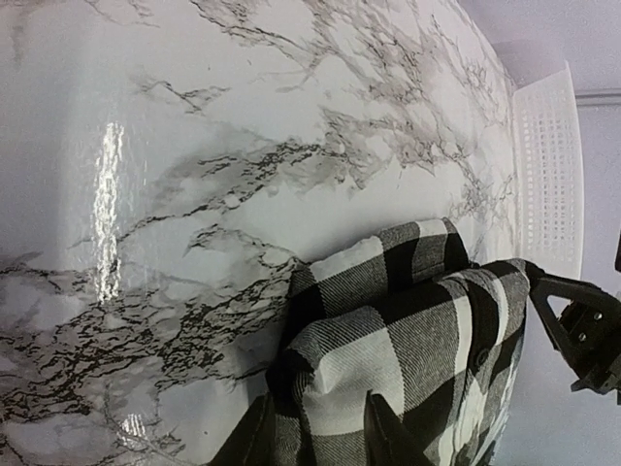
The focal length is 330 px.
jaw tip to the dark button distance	0.11 m
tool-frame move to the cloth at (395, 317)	right 0.03 m, then up 0.01 m, then forward 0.04 m
